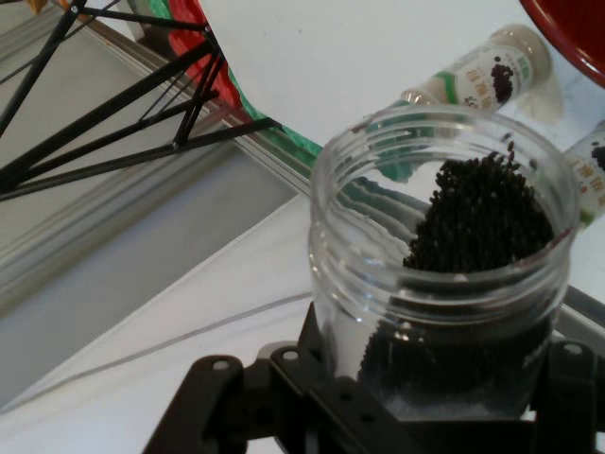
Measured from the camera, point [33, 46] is 2.17 m away.
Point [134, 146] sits 1.31 m from the camera.
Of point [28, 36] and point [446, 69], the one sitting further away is point [28, 36].
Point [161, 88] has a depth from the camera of 1.48 m.
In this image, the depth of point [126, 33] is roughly 1.33 m.
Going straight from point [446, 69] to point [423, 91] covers 0.02 m.
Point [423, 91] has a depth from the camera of 0.30 m.
